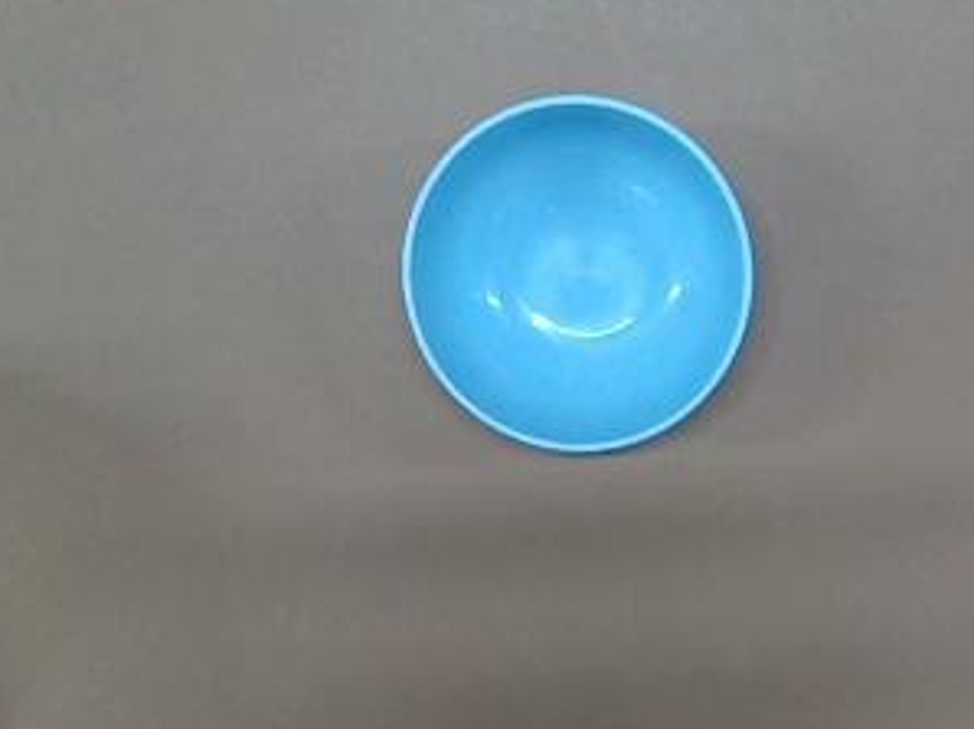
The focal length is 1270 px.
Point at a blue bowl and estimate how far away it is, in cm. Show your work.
Pixel: (576, 240)
Edge pixels: (576, 96), (576, 449)
Span in pixels = 449 - 96 = 353 px
True span ≈ 13.7 cm
Depth = focal length × true span / span in pixels = 1270 × 13.7 / 353 = 49.3 cm
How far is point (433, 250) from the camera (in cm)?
50.3
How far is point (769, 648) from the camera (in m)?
0.584
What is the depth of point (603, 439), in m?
0.514
